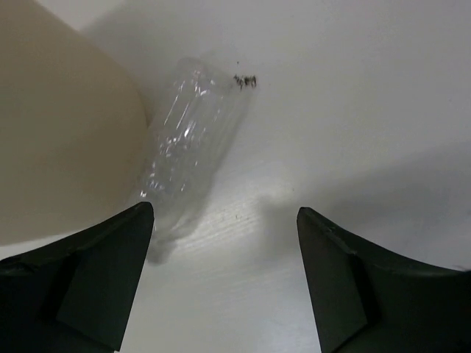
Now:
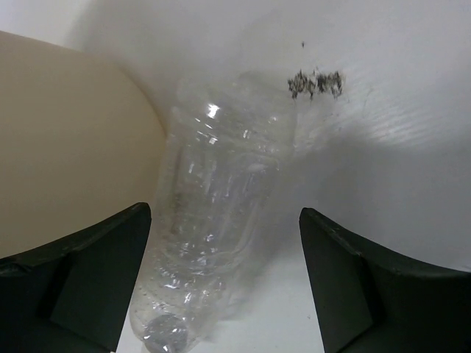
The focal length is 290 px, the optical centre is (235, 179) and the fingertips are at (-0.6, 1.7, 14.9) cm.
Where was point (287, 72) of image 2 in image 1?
[229, 75]
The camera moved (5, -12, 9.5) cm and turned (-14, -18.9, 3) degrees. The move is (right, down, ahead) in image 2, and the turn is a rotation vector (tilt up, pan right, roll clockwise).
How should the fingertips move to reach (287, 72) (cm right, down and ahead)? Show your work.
In image 1: (229, 75)
Lens distortion: small
Without the rotation = (229, 75) rotated by (14, 18.9, -3) degrees = (325, -25)
Parallax in y = -25 - 72 = -97 px
Pixels from centre = -25 - 179 = -204 px
Depth = (focal length * move down - pixels from centre * move ahead) / parallax = (290 * (-12) - (-204) * 9.5) / (-97) = (-3480 - (-1938)) / (-97) = -1542 / (-97) = 15.9 cm
Right of the camera = (x - centre x) * depth / focal length = (287 - 235) * 15.9 / 290 = 2.9 cm
Down from the camera = (y - centre y) * depth / focal length = (72 - 179) * 15.9 / 290 = -5.9 cm
Offset = (right, down, depth) - fingertips = (2.9, -5.9, 15.9) - (-0.6, 1.7, 14.9) = (3.5, -7.6, 1.0) cm
Is that point where the fingertips would close? no
